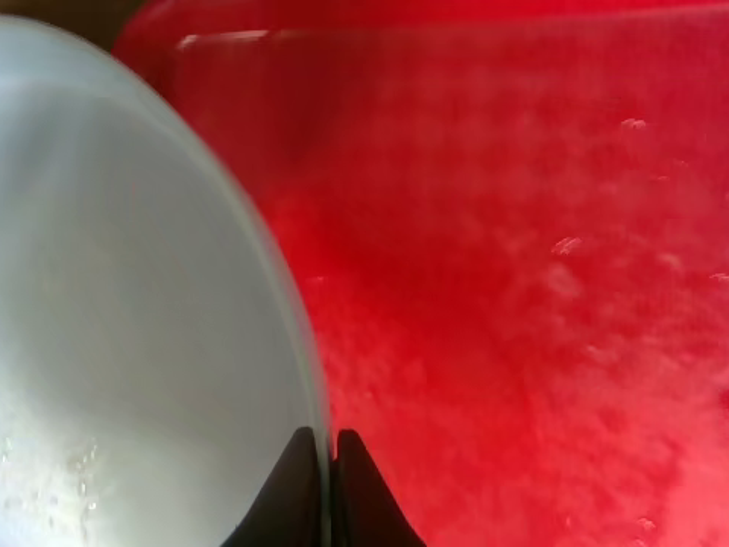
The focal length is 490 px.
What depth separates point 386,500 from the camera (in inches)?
2.59

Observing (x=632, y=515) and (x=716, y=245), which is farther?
(x=632, y=515)

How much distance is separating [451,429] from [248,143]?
15.3cm

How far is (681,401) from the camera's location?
177 millimetres

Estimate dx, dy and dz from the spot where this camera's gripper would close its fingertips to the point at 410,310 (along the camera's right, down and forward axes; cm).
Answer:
(2.6, -1.9, 11.1)

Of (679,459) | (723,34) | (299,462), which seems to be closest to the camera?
(299,462)

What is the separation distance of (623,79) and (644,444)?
0.414 feet

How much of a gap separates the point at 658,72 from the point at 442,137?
0.233 ft

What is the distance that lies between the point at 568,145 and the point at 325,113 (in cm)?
9.5

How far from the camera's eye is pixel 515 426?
19.7 centimetres

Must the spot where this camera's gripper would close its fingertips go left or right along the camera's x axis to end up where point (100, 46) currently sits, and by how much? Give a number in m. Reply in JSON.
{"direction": "left", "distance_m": 0.129}

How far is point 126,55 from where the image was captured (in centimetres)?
22.7

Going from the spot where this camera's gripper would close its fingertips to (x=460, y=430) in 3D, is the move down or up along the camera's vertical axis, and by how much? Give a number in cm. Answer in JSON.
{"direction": "down", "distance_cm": 3.0}

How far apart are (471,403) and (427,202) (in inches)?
3.24

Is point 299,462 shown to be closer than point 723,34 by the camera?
Yes

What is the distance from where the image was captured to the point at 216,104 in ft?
0.74

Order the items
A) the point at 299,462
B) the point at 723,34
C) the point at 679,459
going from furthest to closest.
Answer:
1. the point at 679,459
2. the point at 723,34
3. the point at 299,462

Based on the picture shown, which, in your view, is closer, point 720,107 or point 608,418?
point 720,107

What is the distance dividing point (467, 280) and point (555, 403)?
56 mm

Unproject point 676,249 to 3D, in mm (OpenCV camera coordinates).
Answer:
(103, -8, 171)

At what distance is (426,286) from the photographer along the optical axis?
0.20 m

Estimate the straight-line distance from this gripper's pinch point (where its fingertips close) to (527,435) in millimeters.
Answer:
127

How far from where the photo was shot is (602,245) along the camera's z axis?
178mm

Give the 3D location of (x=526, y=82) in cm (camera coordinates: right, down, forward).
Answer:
(5.7, -6.8, 17.9)

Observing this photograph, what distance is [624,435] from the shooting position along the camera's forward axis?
0.604 feet

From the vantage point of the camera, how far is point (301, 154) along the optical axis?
0.700 ft

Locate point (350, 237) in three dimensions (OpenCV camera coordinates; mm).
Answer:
(-7, -15, 211)
